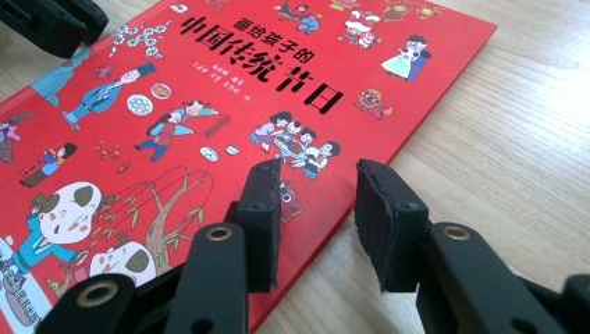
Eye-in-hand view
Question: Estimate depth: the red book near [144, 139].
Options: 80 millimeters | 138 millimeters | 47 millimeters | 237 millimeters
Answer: 138 millimeters

